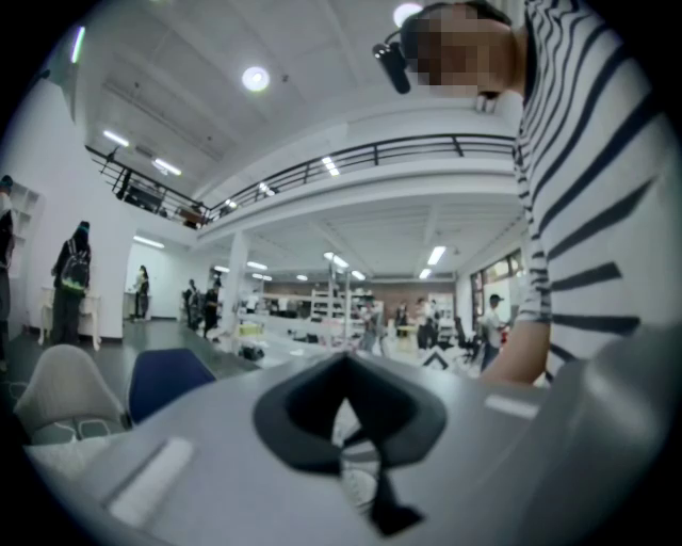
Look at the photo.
1. Tell me the distance between the camera and the point at (464,215). Answer in a sentence.
The picture puts the point at (464,215) at a depth of 2.34 m.
2. Judging from the image, how far is the point at (420,237) from the point at (464,215)? Answer in a sentence.
The distance of the point at (420,237) from the point at (464,215) is about 1.07 m.
3. Guess how far the point at (420,237) is from the lens. Answer in a sentence.
The point at (420,237) has a depth from the camera of 3.30 m.
4. Less than 6.5 m from the camera: is that where the point at (281,234) is? (Y/N)
Y
5. Could you estimate how far the point at (258,318) is from the camera? Answer in a sentence.
In this image, the depth of the point at (258,318) is roughly 2.68 m.
6. Please report the distance between the lens and the point at (265,239). Answer in a sentence.
The estimated depth of the point at (265,239) from the camera is 3.82 m.
7. Compute the depth of the point at (336,215) in camera coordinates. Answer in a sentence.
The depth of the point at (336,215) is 2.24 m.
